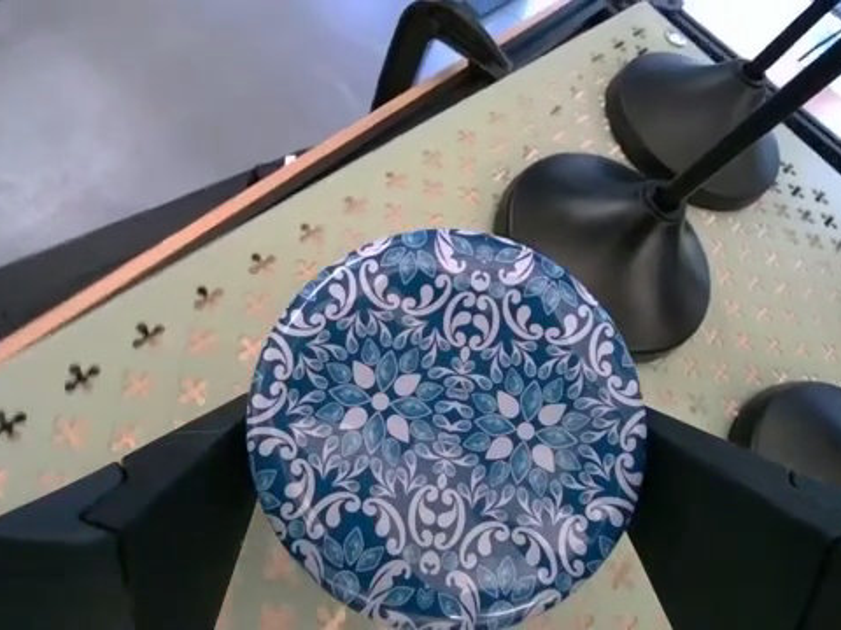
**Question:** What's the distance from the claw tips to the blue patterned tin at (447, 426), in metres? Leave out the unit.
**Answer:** 0.024

